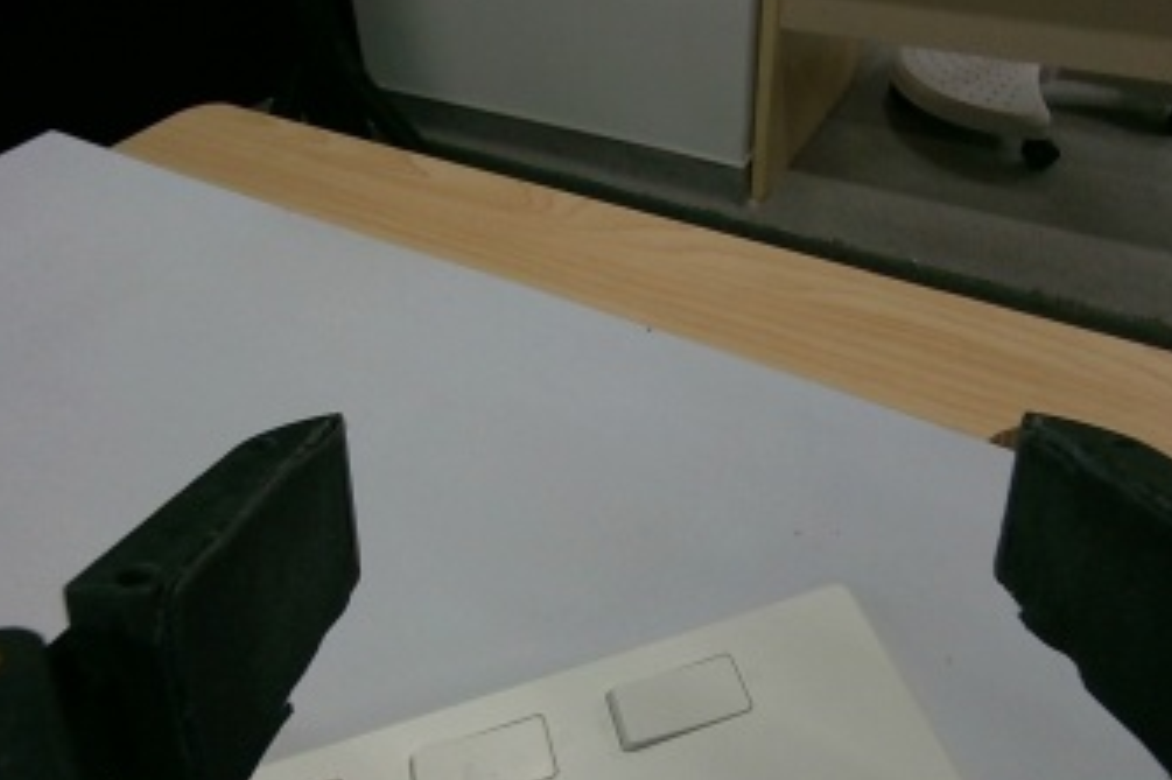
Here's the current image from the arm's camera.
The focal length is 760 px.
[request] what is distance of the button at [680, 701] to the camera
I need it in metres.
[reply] Approximately 0.165 metres.
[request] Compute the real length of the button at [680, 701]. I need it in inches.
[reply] Approximately 1.1 inches.
